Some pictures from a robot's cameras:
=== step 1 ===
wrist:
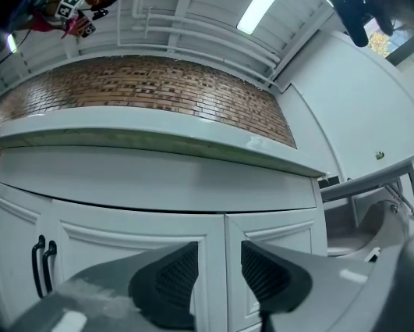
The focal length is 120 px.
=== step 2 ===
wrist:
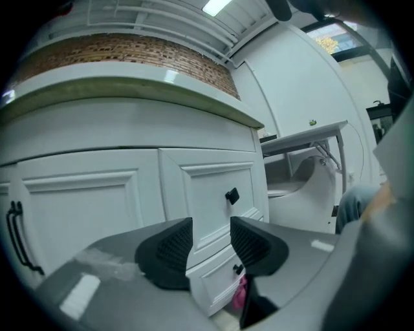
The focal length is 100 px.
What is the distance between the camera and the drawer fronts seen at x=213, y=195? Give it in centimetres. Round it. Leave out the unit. 19
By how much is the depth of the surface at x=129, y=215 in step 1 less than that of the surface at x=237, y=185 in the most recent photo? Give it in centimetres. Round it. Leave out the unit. 10
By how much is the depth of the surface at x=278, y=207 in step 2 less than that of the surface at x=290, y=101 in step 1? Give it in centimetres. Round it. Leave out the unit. 86
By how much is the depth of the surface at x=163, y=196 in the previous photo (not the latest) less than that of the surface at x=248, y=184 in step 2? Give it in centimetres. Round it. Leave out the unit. 10
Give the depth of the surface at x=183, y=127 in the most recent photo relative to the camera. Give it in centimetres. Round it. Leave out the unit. 17
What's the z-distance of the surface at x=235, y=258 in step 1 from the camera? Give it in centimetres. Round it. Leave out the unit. 14
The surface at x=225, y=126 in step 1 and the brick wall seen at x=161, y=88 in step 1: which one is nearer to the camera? surface at x=225, y=126 in step 1
